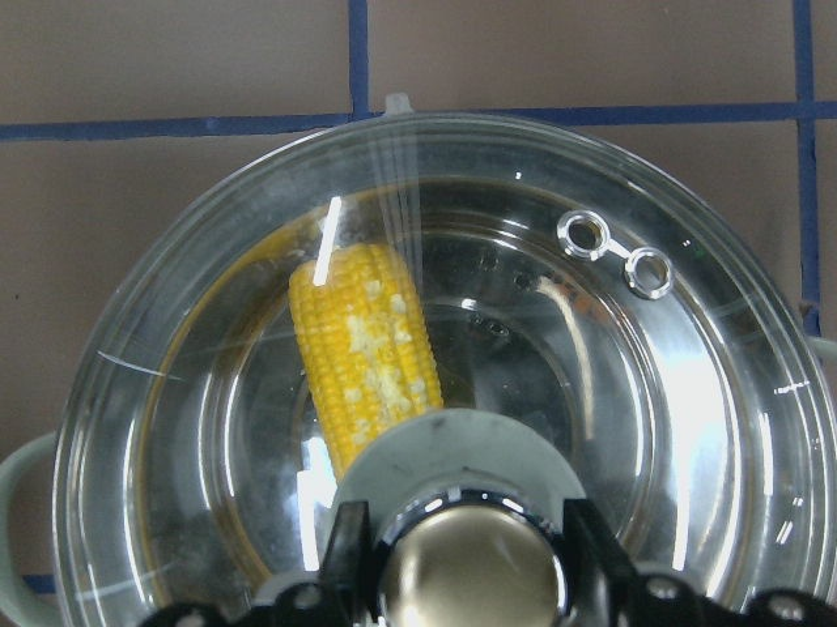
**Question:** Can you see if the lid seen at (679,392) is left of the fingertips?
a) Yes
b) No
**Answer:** b)

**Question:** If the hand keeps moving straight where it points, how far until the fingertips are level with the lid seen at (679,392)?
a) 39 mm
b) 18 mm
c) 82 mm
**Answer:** c)

